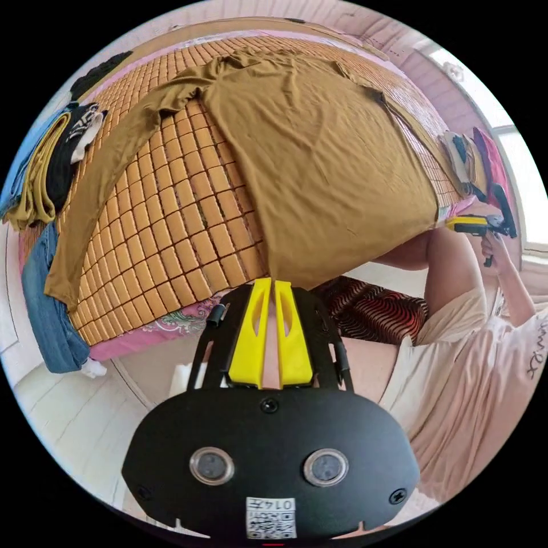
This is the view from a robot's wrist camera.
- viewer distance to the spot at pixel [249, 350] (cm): 7.0
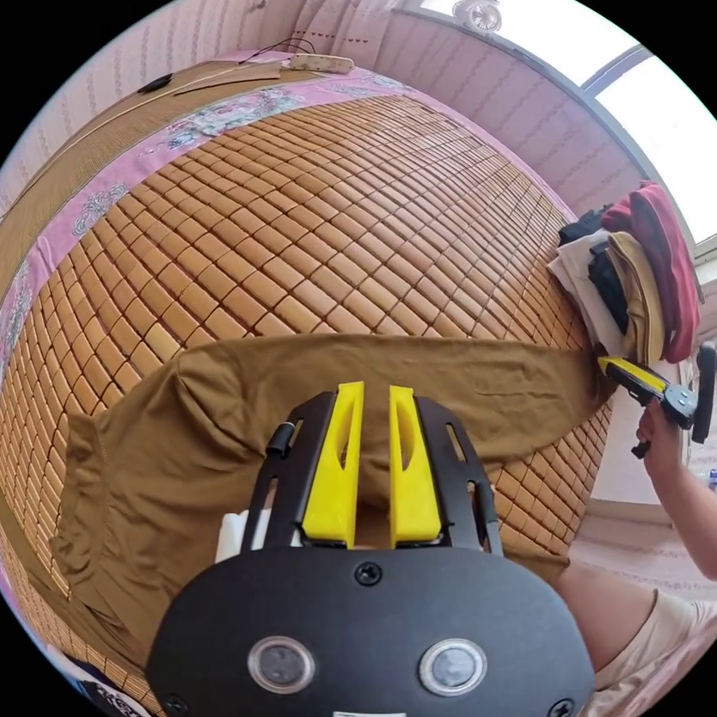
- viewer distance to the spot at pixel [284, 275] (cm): 27.9
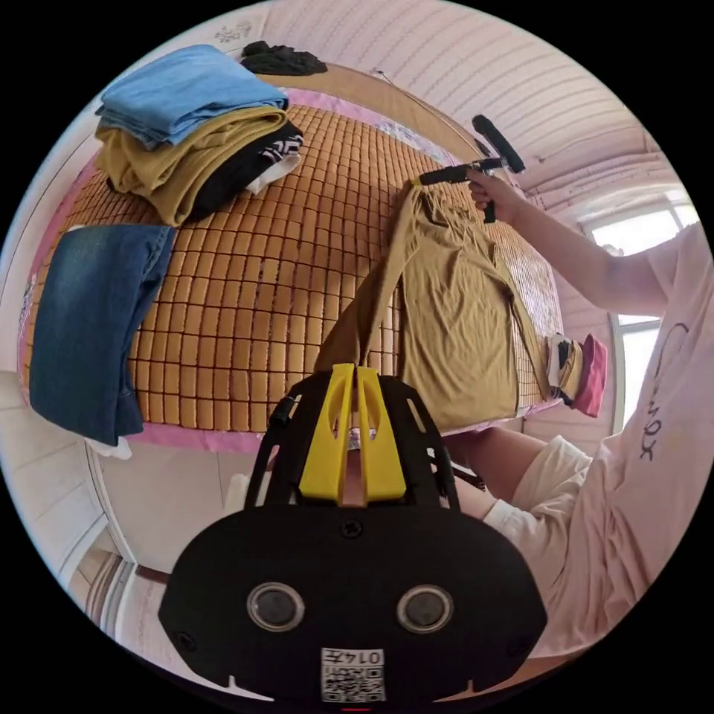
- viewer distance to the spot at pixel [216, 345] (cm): 28.2
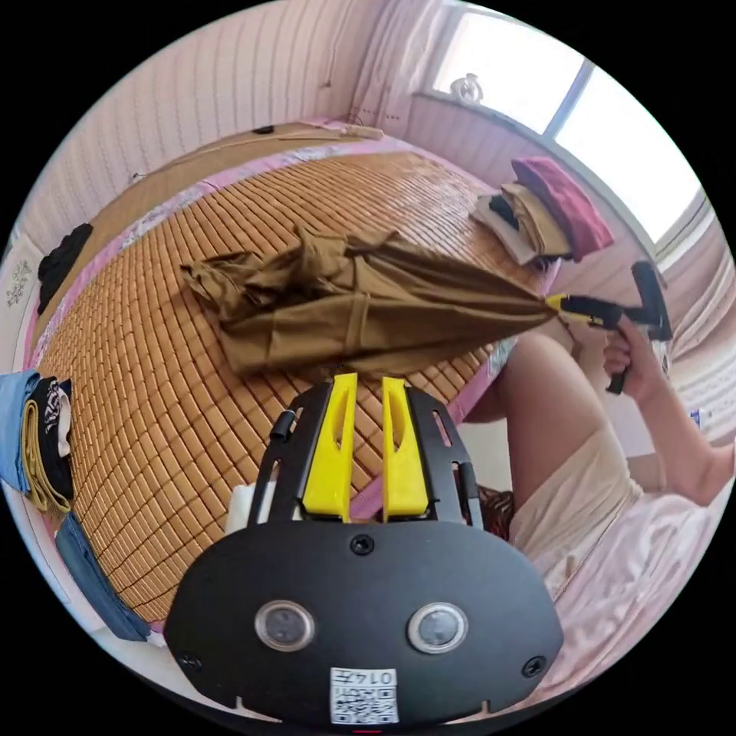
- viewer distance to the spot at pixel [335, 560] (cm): 4.2
